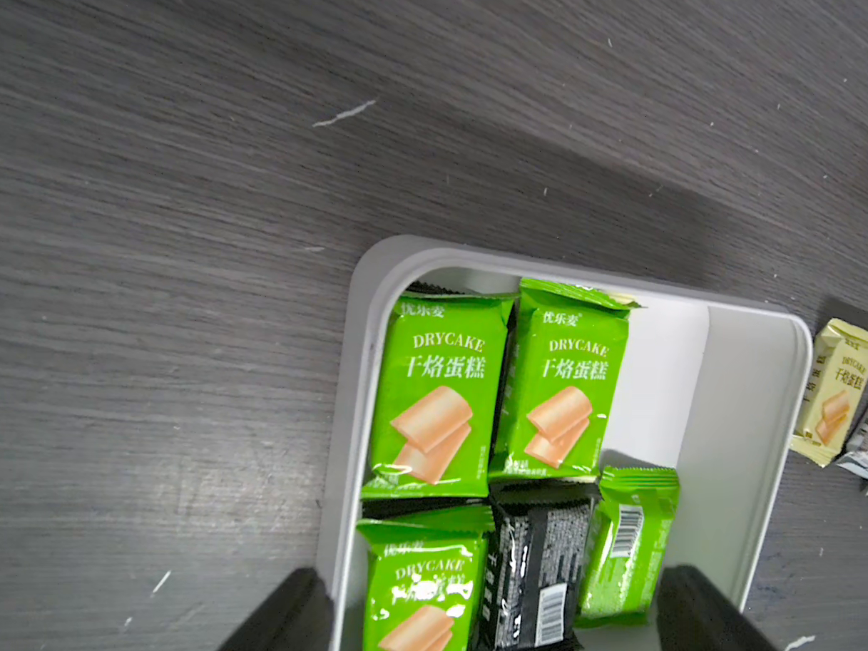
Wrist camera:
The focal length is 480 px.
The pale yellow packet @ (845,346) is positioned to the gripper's right.
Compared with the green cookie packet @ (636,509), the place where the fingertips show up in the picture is lower.
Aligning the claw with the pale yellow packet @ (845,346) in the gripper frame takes 217 millimeters to the right and 47 millimeters down.
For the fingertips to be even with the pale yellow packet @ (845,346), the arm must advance 185 millimeters.
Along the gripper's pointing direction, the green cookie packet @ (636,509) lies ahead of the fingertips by 111 millimeters.
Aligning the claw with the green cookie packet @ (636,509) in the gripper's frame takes 78 millimeters to the right and 92 millimeters down.
